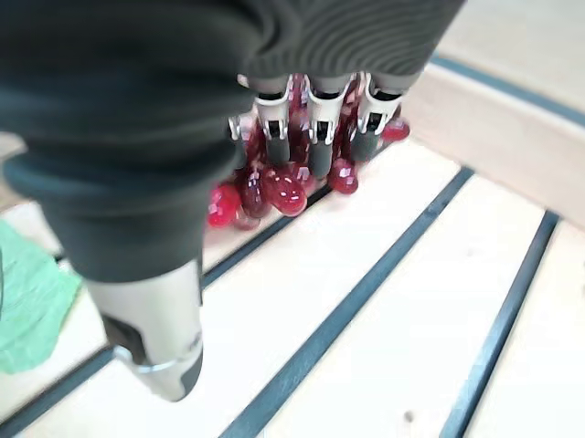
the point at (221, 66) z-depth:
0.050 m
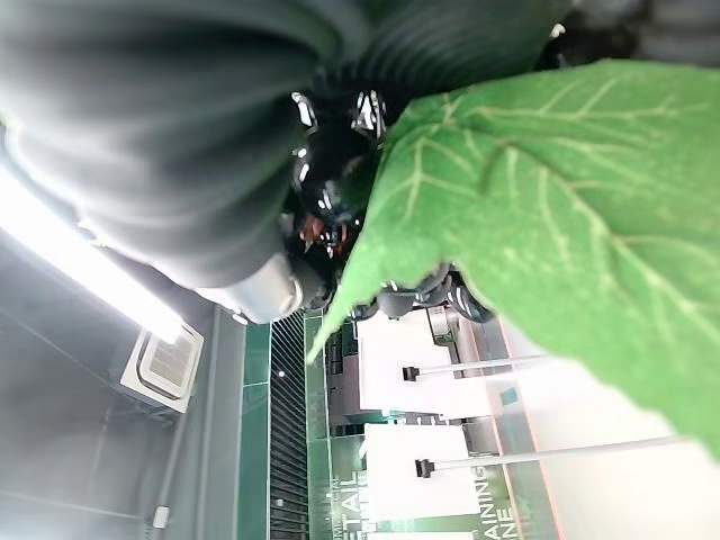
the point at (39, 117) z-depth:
0.048 m
